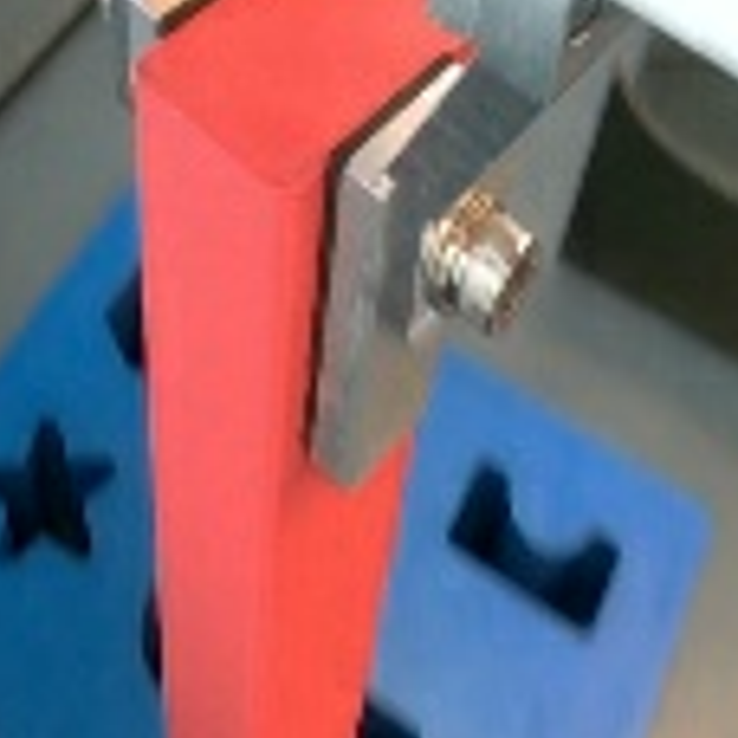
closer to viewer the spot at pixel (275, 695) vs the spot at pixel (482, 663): The spot at pixel (275, 695).
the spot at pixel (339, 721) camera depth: 22.0 cm.
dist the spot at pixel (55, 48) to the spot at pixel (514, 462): 29.5 cm.
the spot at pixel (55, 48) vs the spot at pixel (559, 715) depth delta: 20.0 cm.
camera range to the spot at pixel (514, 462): 35.1 cm.
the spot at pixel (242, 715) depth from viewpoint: 18.4 cm.
